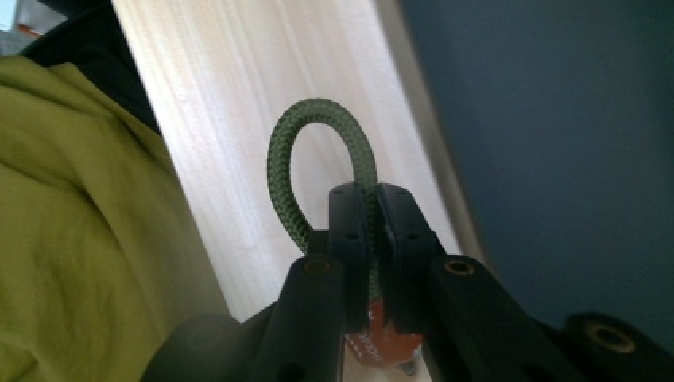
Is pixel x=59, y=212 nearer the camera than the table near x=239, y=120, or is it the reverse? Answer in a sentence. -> The table near x=239, y=120 is nearer.
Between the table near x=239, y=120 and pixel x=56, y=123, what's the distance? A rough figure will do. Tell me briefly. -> Estimated: 15 centimetres.
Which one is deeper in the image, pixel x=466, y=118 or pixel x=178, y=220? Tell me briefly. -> Pixel x=178, y=220.
